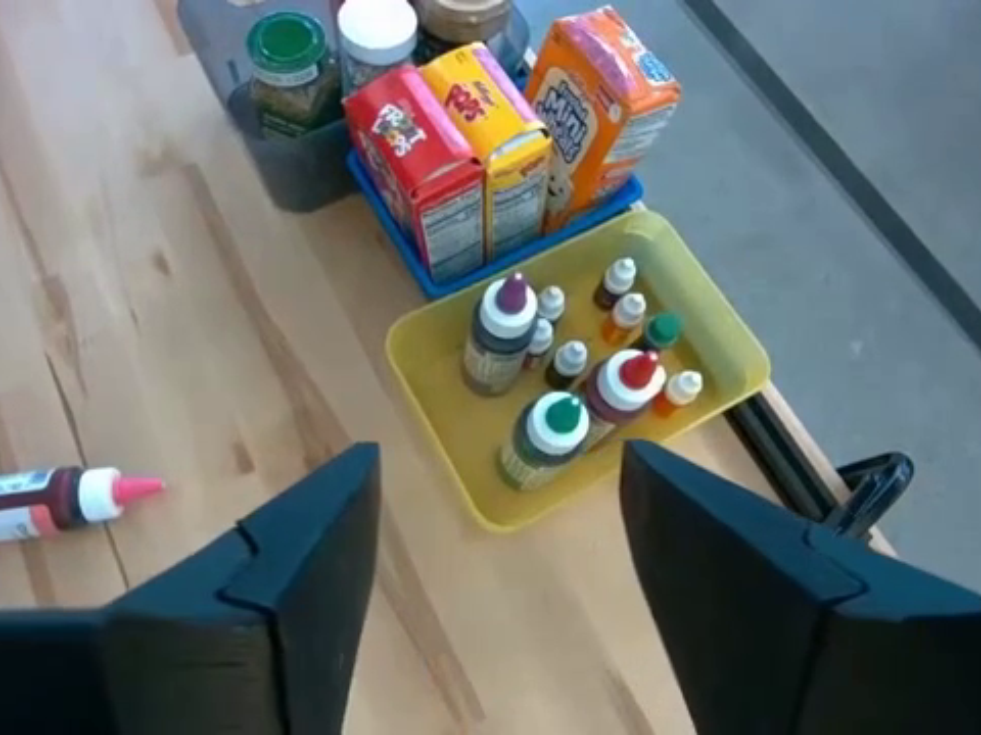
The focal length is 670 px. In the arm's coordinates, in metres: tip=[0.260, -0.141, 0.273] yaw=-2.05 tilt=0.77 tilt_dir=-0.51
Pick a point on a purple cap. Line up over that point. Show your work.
Purple cap: at (511, 297)
Going straight down, the gripper lands at: (454, 605)
Offset right in the image ~ 0.024 m
Offset up in the image ~ 0.133 m
Image right, in the arm's axes = (cos(yaw), sin(yaw)) = (cos(-2.05), sin(-2.05)) = (-0.461, -0.887)
Image up, in the arm's axes = (-sin(yaw), cos(yaw)) = (0.887, -0.461)
Move = offset right * image right + offset up * image up = 0.024 * (-0.461, -0.887) + 0.133 * (0.887, -0.461) = (0.107, -0.083) m
Goal = tip + move = (0.260, -0.141) + (0.107, -0.083) = (0.367, -0.224) m
Length of the move = sqrt(0.107**2 + (-0.083)**2) = 0.135 m
Lined up to begin with (within 0.02 m)? 0.135 >= 0.02, so no
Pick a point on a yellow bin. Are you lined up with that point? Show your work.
Yellow bin: at (466, 421)
Going straight down, the gripper lands at: (454, 605)
Offset right in the image ~ 0.008 m
Offset up in the image ~ 0.108 m
Image right, in the arm's axes = (cos(yaw), sin(yaw)) = (cos(-2.05), sin(-2.05)) = (-0.461, -0.887)
Image up, in the arm's axes = (-sin(yaw), cos(yaw)) = (0.887, -0.461)
Move = offset right * image right + offset up * image up = 0.008 * (-0.461, -0.887) + 0.108 * (0.887, -0.461) = (0.092, -0.057) m
Goal = tip + move = (0.260, -0.141) + (0.092, -0.057) = (0.352, -0.198) m
Length of the move = sqrt(0.092**2 + (-0.057)**2) = 0.108 m
Lined up (within 0.02 m)? 0.108 >= 0.02, so no
